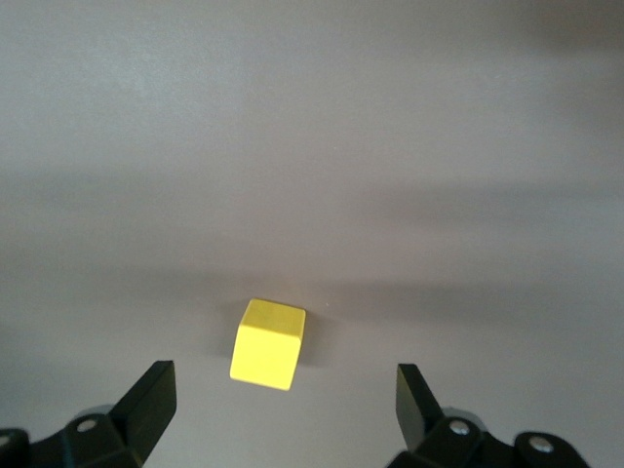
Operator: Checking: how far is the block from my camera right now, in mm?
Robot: 289
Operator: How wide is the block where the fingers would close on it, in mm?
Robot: 50
